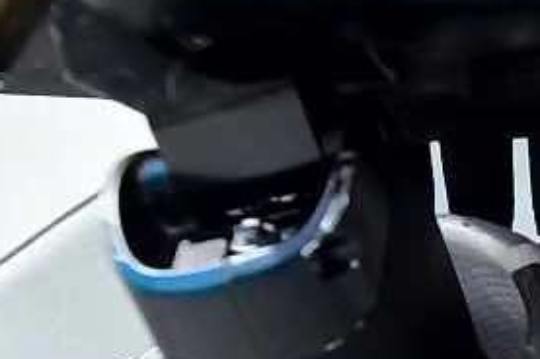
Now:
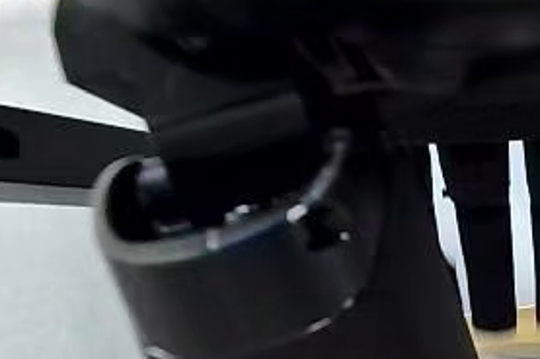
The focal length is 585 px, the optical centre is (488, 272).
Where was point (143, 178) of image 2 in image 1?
on the gripper
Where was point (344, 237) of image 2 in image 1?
on the gripper
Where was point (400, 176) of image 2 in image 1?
on the gripper
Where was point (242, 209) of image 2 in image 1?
on the gripper
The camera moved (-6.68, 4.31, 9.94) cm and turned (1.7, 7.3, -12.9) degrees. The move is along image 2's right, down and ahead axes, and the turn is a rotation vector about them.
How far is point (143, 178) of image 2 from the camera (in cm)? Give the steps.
Same point in image 1: it moves with the camera, so can't triangulate
Depth ≈ 6.0 cm
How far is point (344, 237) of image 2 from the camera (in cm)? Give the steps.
Same point in image 1: it moves with the camera, so can't triangulate
Depth ≈ 5.7 cm
